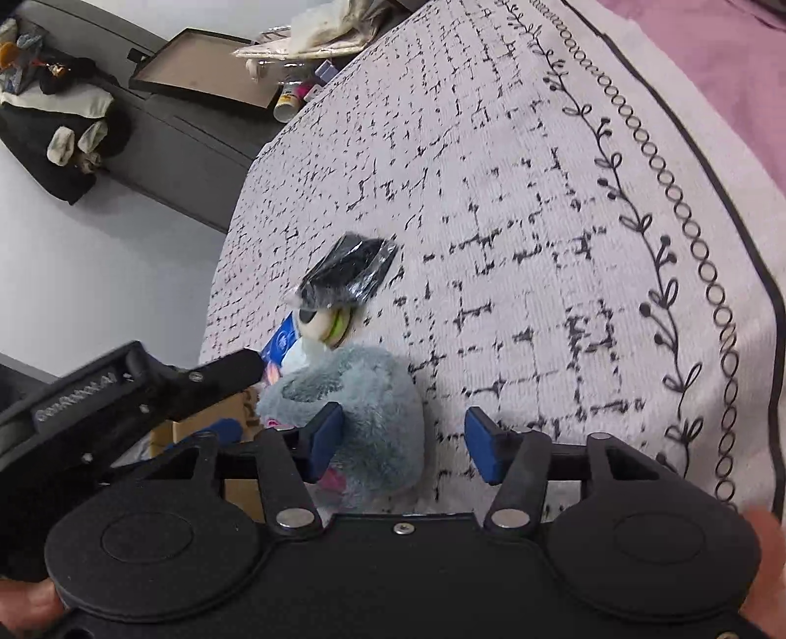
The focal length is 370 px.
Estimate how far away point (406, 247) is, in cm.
24.8
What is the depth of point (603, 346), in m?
0.149
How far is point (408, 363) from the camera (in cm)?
22.1
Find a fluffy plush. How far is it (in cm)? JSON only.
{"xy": [378, 460], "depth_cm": 14.0}
